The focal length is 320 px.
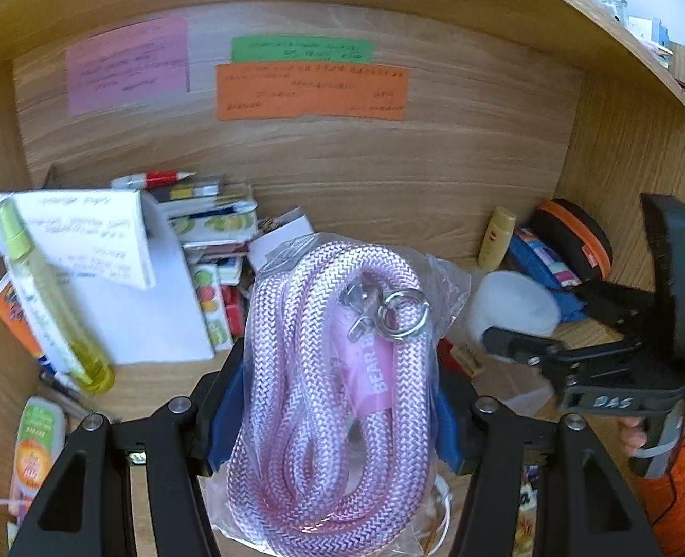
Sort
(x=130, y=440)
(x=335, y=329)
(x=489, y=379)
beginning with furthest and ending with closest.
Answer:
(x=489, y=379), (x=335, y=329), (x=130, y=440)

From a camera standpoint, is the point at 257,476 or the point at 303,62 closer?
the point at 257,476

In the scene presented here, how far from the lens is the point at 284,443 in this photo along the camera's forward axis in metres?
0.095

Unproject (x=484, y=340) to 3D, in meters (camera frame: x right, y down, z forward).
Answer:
(0.088, 0.039, 0.180)

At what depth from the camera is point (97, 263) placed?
0.569 feet

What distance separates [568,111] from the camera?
35.5cm

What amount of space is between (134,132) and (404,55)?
0.305 m

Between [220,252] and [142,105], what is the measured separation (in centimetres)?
18.5

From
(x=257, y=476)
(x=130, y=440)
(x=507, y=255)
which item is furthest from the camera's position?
(x=507, y=255)

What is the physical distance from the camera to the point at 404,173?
14.77 inches

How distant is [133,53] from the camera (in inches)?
7.95

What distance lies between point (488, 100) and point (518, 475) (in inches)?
16.46

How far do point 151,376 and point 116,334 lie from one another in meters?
0.058

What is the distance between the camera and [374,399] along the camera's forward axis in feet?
0.326

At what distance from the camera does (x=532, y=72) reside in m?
0.310

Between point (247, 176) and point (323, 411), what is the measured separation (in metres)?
0.297

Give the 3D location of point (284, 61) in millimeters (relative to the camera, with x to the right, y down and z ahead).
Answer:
(-57, -216, 257)

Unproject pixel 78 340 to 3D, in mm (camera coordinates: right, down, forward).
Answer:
(-252, 64, 221)

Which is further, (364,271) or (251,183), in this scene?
(251,183)

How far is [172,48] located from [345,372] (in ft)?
1.062

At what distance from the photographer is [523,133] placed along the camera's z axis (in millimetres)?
371

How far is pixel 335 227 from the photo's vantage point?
39.8cm

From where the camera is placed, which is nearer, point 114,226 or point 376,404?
point 376,404
